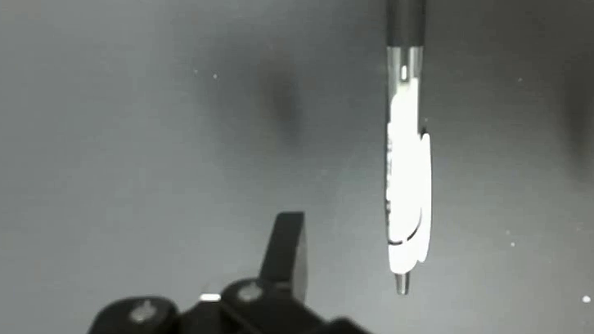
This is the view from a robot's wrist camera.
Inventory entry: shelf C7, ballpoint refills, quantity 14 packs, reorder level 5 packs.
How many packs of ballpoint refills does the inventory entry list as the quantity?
The entry lists a quantity of 14 packs.
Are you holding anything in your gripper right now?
No, nothing can be seen in my gripper.
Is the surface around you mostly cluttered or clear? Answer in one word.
Clear
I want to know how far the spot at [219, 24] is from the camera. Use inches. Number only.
7.6
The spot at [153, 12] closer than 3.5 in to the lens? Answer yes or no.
No
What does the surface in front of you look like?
It is a plain, smooth grey surface with a few small bright specks.
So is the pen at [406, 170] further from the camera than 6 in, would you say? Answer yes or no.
Yes
